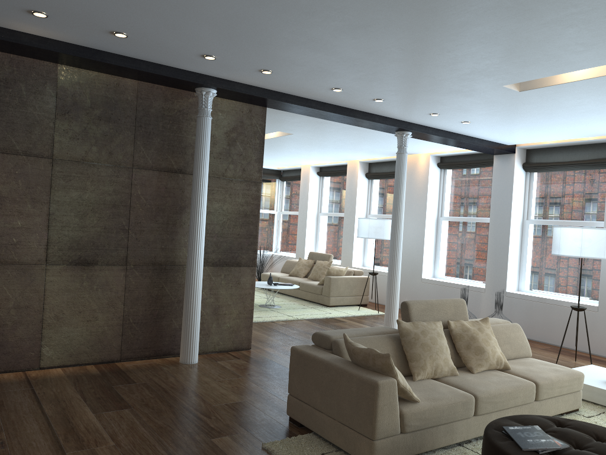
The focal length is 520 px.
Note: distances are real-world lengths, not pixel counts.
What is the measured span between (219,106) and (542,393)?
4300 mm

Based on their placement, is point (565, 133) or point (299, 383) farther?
point (565, 133)

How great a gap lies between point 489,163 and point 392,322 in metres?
3.66

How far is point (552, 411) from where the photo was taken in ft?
14.6

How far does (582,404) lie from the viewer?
4938 millimetres

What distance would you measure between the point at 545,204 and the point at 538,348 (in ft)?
7.60

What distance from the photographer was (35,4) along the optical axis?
379 centimetres

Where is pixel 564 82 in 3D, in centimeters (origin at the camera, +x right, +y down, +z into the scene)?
(242, -134, 485)

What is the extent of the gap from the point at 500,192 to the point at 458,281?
6.24ft

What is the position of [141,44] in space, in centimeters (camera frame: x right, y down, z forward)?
(-140, -158, 453)

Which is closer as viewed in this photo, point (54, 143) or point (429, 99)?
point (54, 143)

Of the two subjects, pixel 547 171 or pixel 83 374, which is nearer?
pixel 83 374

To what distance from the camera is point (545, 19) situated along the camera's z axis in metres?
3.47

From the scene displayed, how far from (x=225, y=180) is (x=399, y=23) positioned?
2921mm

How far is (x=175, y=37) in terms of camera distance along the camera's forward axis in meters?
4.29

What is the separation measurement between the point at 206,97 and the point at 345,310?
5313mm

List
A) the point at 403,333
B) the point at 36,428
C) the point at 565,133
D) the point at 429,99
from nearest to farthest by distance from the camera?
the point at 36,428
the point at 403,333
the point at 429,99
the point at 565,133

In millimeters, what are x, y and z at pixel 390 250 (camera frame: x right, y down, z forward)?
(1211, 322, 7232)

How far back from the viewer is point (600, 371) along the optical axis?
560 cm

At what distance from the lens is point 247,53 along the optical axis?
15.0 feet

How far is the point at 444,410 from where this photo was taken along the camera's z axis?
3643 mm

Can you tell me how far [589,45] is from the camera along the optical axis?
3873 mm

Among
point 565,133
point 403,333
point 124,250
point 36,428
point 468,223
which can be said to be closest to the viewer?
point 36,428
